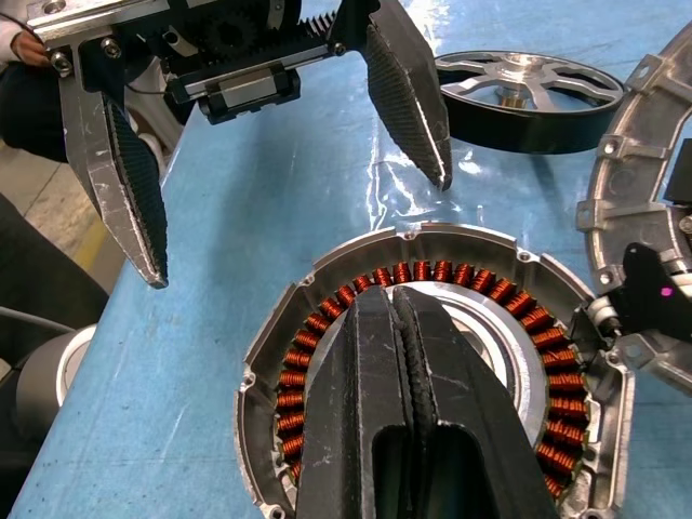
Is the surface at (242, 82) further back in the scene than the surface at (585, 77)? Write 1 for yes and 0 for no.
0
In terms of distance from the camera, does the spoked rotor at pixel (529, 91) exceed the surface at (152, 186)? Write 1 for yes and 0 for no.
1
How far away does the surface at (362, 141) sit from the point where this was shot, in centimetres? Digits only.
21.3
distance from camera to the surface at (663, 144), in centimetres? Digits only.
9.6
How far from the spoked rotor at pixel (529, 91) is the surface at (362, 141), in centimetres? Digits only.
7.9
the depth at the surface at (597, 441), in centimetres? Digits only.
9.2
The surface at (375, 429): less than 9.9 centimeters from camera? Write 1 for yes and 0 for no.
1
